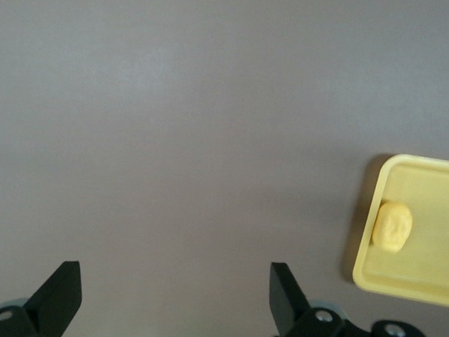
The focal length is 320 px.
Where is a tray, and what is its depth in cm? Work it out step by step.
Position in the image: (426, 195)
Opposite edges: (398, 296), (420, 156)
Span in the image = sqrt((420 - 398)^2 + (296 - 156)^2) = 142 px
Real span: about 26.1 cm
Depth = focal length * real span / span in the image = 320 * 26.1 / 142 = 58.8 cm
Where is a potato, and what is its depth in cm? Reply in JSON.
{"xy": [392, 226], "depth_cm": 56.2}
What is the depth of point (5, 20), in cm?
60.5
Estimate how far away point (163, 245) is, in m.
0.65
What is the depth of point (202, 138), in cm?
60.4
